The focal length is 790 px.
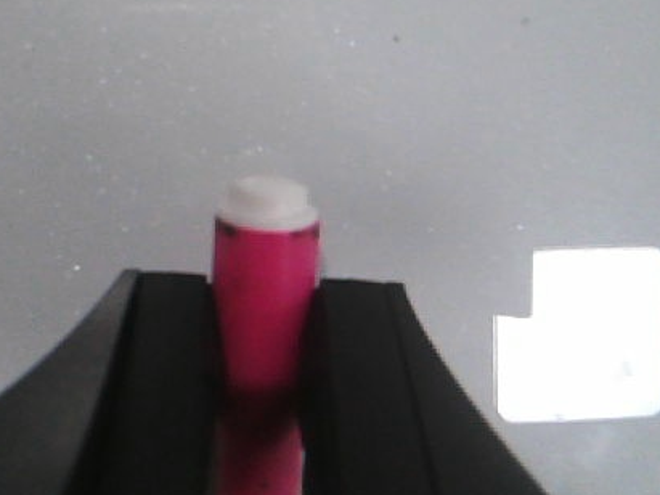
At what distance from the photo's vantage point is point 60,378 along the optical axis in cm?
8.6

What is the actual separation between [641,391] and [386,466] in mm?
94

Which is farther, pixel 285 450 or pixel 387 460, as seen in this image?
pixel 285 450

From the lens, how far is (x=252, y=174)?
5.45 inches

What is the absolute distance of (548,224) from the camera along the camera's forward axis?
0.147 metres

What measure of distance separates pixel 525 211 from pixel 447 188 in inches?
0.59

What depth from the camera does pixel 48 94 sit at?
132 millimetres

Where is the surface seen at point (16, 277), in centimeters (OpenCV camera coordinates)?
(-5.6, 0.5, 14.0)

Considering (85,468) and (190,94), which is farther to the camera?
(190,94)

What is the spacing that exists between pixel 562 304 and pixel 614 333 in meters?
0.011

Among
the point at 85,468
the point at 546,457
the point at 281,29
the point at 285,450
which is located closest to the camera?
the point at 85,468

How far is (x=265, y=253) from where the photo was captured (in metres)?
0.103

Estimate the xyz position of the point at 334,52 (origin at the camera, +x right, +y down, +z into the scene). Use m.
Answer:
(0.001, -0.034, 0.135)

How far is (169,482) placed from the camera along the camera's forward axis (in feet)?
0.247

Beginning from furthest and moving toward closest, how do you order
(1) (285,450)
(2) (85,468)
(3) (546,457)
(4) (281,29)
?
(3) (546,457) > (4) (281,29) > (1) (285,450) > (2) (85,468)

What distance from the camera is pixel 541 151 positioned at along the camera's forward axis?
14.4 centimetres

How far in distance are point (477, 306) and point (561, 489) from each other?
0.040 metres

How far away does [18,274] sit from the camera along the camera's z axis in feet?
0.459

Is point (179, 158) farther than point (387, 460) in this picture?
Yes

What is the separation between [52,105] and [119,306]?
48mm

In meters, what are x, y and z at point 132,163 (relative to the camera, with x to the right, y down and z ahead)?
(-0.035, -0.015, 0.136)

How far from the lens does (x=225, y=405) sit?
109 mm
